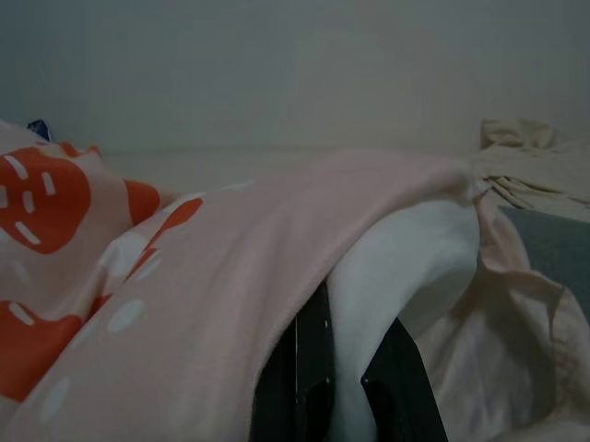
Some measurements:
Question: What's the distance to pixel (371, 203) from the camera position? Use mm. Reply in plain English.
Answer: Pixel (371, 203) is at a depth of 92 millimeters.

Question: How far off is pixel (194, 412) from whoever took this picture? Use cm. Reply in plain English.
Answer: The distance from the camera to pixel (194, 412) is 6.3 centimeters.

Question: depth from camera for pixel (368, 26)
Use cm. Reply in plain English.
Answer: From where the picture was taken, pixel (368, 26) is about 86.1 centimeters away.

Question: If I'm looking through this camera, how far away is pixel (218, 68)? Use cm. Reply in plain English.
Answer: Relative to the camera, pixel (218, 68) sits at a depth of 89.3 centimeters.

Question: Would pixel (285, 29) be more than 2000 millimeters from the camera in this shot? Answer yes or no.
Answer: No.

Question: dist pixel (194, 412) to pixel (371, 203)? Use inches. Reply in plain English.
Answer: The segment joining pixel (194, 412) and pixel (371, 203) has a length of 2.3 inches.

